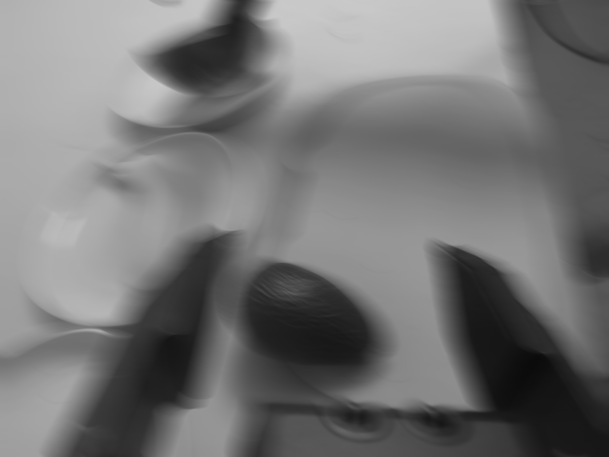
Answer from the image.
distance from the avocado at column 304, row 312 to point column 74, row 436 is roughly 0.144 metres
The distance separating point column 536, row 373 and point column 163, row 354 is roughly 0.080 metres.
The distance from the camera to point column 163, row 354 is 0.080 metres.
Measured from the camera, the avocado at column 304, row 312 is 0.200 metres away.
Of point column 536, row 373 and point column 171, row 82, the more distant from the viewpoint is point column 171, row 82.
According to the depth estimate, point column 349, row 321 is 0.205 metres from the camera.
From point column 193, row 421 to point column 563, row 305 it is 0.239 metres.
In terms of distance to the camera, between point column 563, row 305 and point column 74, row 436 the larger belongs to point column 563, row 305.
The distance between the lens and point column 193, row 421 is 0.237 metres.
